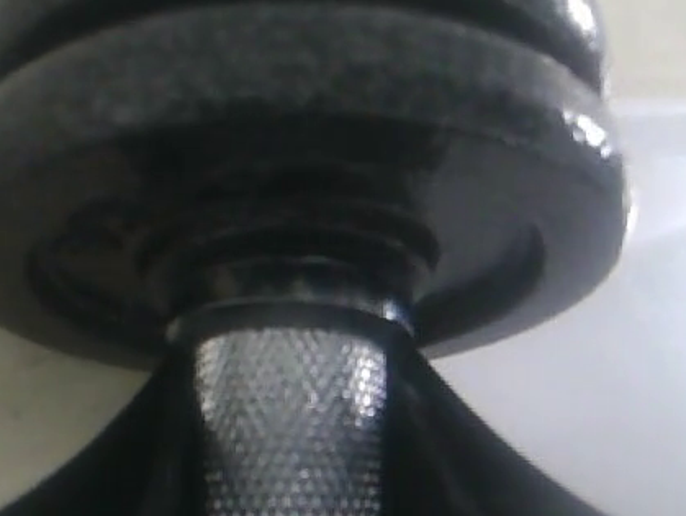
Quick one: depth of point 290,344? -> about 3.8 inches
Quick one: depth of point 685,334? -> about 9.3 inches
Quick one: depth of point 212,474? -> about 3.7 inches
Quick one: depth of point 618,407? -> about 8.4 inches
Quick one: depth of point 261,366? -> about 3.8 inches
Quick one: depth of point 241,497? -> about 3.6 inches
